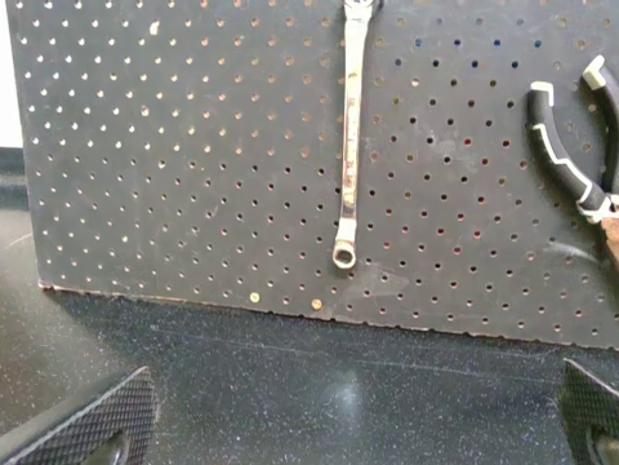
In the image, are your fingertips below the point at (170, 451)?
No.

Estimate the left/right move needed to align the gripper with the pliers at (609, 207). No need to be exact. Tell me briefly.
For the pliers at (609, 207): 6 inches to the right.

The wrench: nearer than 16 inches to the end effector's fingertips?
Yes

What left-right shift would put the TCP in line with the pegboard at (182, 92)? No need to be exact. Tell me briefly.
6 inches to the left, approximately.

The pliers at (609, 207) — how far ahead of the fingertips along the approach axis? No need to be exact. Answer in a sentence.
It's 8 inches.

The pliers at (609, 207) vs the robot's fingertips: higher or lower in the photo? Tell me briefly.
The pliers at (609, 207) is higher in the photo.

